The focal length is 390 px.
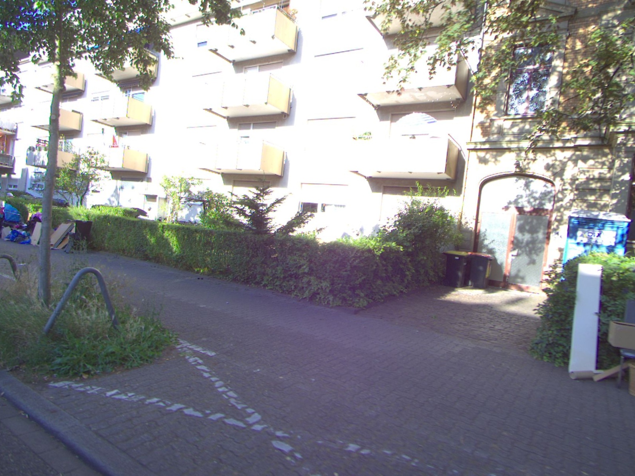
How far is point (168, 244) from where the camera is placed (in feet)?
33.9

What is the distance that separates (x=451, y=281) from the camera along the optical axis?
12.0m

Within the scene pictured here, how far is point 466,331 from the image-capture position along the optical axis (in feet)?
21.6

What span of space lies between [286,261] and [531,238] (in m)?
8.62

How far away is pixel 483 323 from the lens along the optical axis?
7.30m

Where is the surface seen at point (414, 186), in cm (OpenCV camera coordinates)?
(361, -182, 1441)

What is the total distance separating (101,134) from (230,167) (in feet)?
41.7

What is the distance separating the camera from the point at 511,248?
41.6ft

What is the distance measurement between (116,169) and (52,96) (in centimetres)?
2159

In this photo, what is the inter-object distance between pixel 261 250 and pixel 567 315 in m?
5.91

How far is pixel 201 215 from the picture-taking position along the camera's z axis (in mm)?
20932

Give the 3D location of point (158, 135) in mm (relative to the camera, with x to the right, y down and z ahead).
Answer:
(-9221, -5743, 23278)

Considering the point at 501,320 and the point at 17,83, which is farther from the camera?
the point at 501,320

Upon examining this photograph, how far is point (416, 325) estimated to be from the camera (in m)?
6.57

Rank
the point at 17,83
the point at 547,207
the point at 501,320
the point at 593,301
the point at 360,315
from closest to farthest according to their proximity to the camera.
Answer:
the point at 593,301 < the point at 17,83 < the point at 360,315 < the point at 501,320 < the point at 547,207

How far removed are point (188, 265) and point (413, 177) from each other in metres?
8.41

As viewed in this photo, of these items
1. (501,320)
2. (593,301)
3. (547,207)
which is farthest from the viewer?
(547,207)

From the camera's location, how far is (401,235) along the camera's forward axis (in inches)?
397

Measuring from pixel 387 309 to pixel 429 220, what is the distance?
393 centimetres

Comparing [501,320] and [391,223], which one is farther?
[391,223]

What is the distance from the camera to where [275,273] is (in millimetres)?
8421

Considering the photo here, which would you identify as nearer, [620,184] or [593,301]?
[593,301]

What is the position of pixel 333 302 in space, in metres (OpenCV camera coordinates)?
(0.32, 1.19, 7.48)
